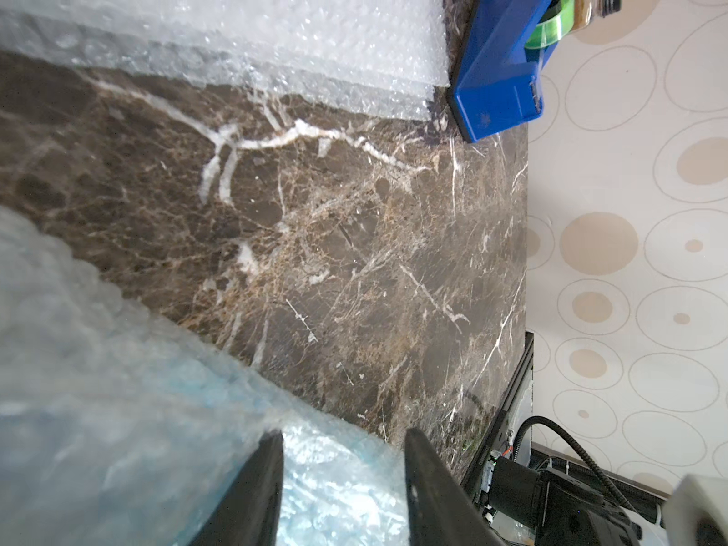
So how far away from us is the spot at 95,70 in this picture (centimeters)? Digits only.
9.0
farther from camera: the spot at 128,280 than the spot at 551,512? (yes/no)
no
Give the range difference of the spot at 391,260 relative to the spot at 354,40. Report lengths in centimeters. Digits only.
6.3
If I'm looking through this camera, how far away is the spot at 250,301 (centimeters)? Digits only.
14.0
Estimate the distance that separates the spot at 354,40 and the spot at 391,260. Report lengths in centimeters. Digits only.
13.0
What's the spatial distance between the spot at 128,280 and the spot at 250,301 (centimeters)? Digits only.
4.9
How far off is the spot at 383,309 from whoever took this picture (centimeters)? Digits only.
22.8
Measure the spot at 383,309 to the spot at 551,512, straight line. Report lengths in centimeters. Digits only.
33.7
